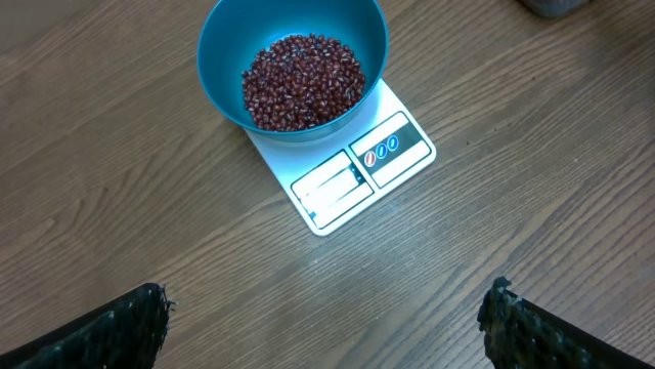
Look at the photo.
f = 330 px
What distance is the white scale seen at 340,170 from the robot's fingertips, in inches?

9.9

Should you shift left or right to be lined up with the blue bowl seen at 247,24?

left

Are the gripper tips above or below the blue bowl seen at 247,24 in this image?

below

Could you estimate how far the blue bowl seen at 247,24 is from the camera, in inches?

13.1

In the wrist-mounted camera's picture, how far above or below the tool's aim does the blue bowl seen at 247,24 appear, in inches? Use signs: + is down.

-2.8

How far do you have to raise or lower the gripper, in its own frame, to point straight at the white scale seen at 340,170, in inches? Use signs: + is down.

2.6

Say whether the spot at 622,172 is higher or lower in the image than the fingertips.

higher

